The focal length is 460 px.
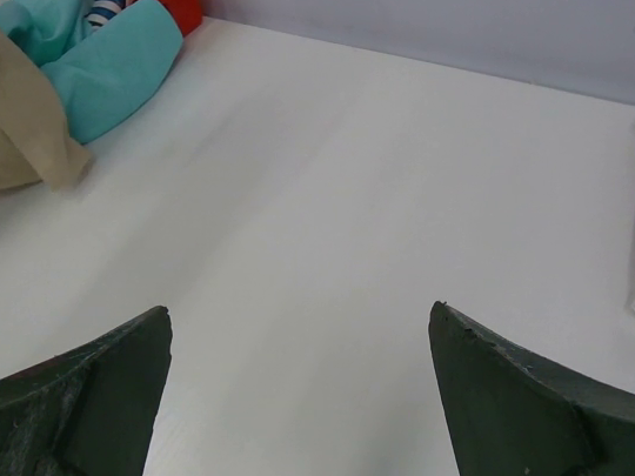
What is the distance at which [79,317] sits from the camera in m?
0.421

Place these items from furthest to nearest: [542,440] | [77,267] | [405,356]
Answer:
[77,267]
[405,356]
[542,440]

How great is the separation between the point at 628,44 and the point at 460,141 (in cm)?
18.5

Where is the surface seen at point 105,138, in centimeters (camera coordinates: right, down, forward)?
(-26.5, -12.5, 57.6)

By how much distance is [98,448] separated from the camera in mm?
93

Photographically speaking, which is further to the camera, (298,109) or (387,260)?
(298,109)

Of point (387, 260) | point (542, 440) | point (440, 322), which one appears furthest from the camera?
point (387, 260)

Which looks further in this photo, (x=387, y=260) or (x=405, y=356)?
(x=387, y=260)

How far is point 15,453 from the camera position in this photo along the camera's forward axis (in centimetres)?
6.7

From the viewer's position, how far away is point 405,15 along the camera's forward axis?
0.559m

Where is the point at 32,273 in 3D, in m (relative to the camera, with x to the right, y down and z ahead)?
(-0.290, 0.036, 0.462)

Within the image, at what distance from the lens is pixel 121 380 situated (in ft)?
0.346

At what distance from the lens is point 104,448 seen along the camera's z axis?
96 millimetres

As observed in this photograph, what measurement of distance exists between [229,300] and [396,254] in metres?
0.154

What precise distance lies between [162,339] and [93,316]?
0.329 m

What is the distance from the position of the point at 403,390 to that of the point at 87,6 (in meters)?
0.684

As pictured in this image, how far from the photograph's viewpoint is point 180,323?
0.402 metres

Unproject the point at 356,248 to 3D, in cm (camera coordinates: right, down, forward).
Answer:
(3.6, 1.0, 42.1)

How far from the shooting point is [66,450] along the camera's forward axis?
3.18 inches

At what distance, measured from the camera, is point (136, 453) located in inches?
4.49

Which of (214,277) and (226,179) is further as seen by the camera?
(226,179)

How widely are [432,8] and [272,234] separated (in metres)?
0.326

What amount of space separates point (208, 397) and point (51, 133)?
34.3 centimetres
